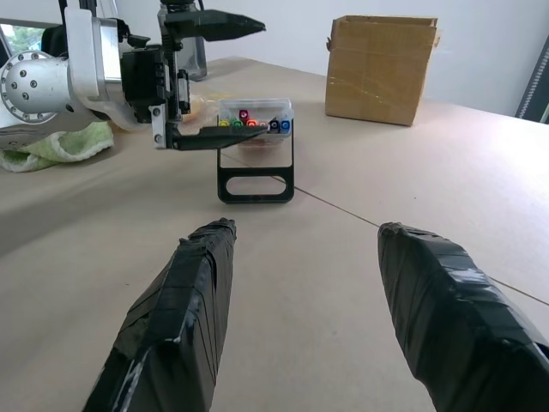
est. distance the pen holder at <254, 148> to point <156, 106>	6.7 inches
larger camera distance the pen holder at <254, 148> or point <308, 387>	the pen holder at <254, 148>
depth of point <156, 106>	10.2 inches
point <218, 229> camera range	3.5 inches
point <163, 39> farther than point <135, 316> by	7.7 inches
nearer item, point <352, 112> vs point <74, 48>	point <74, 48>
